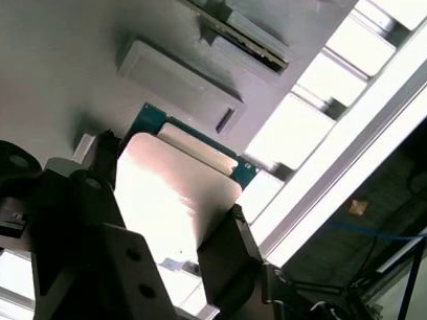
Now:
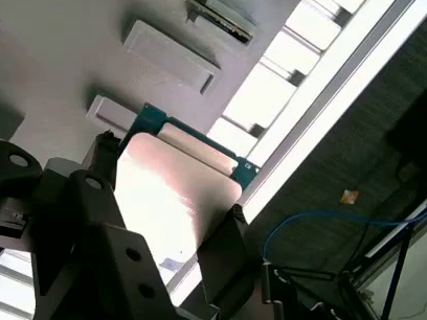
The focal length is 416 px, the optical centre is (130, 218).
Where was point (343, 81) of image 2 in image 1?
[394, 114]
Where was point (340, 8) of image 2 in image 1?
[394, 22]
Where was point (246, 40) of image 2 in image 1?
[279, 67]
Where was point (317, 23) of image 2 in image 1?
[366, 43]
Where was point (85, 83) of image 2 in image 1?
[70, 117]
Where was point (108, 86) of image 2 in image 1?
[99, 121]
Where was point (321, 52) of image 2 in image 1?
[369, 79]
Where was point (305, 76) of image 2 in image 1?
[346, 108]
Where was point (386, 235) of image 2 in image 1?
[399, 250]
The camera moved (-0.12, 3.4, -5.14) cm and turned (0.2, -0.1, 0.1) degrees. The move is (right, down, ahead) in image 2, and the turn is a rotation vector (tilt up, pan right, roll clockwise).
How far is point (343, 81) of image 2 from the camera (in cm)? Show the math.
In image 1: (394, 114)
Lens distortion: small
Corrected for the turn = (394, 114) rotated by (-0.2, 0.1, -0.1) degrees = (395, 115)
Disparity in x = 395 - 343 = 52 px
Pixels from centre = 395 - 130 = 265 px
Depth = (focal length * move right - pixels from centre * move ahead) / disparity = (416 * (-0.12) - 265 * (-5.14)) / 52 = (-49.92 - (-1362.1)) / 52 = 1312.18 / 52 = 25.2 cm
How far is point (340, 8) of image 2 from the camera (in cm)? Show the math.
In image 1: (394, 22)
Lens distortion: small
Corrected for the turn = (394, 22) rotated by (-0.2, 0.1, -0.1) degrees = (394, 23)
Disparity in x = 394 - 340 = 54 px
Pixels from centre = 394 - 130 = 264 px
Depth = (focal length * move right - pixels from centre * move ahead) / disparity = (416 * (-0.12) - 264 * (-5.14)) / 54 = (-49.92 - (-1356.96)) / 54 = 1307.04 / 54 = 24.2 cm
